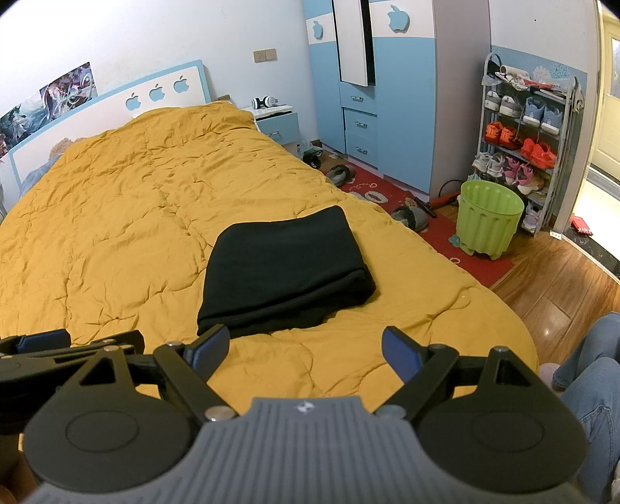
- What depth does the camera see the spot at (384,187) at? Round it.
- I'd estimate 187 cm.
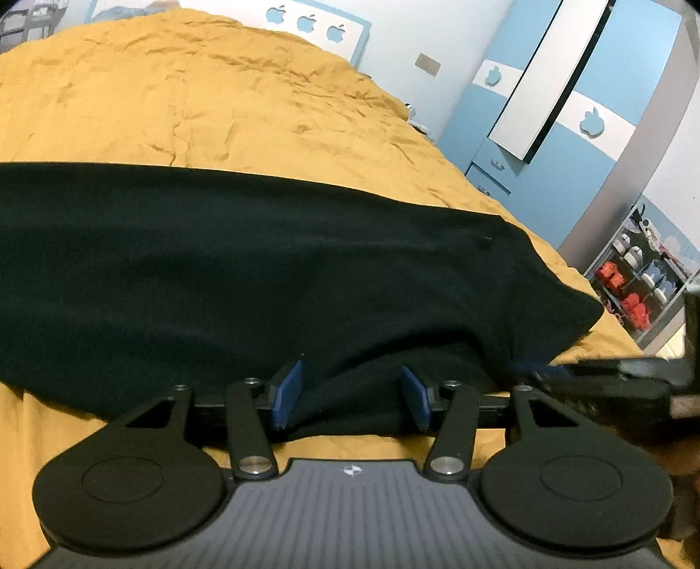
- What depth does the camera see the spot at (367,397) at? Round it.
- I'd estimate 15 cm.
